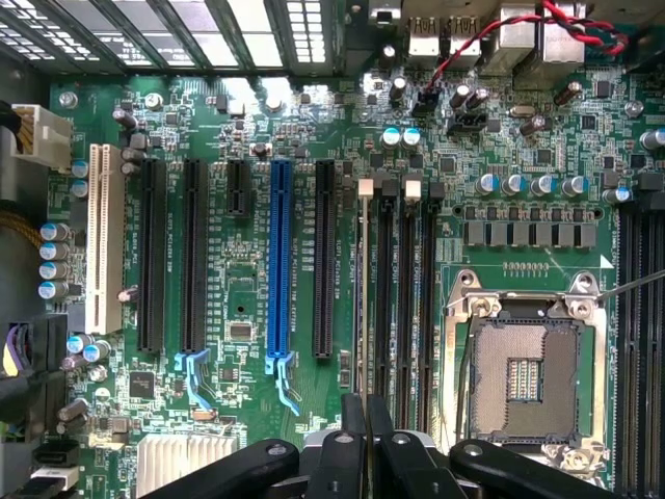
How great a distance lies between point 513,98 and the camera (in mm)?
194

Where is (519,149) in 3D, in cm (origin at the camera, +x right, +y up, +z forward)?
(8.9, 5.0, 19.4)

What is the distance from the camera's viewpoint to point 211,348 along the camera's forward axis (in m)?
0.196

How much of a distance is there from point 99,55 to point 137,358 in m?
0.140

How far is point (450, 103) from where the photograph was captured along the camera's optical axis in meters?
0.193

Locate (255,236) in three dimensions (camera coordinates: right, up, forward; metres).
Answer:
(-0.037, 0.009, 0.196)

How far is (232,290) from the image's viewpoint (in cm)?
19.6

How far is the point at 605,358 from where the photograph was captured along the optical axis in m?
0.192

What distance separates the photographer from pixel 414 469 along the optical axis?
0.284 ft

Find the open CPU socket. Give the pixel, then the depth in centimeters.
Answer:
(524,381), 19.2 centimeters

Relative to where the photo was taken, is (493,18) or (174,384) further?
(174,384)

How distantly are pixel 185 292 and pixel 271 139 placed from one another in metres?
0.084

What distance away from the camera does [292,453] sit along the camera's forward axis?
92 mm

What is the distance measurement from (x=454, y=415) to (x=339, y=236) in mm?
101

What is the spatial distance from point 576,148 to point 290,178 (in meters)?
0.137

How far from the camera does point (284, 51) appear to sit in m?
0.174

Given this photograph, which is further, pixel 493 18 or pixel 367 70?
pixel 367 70
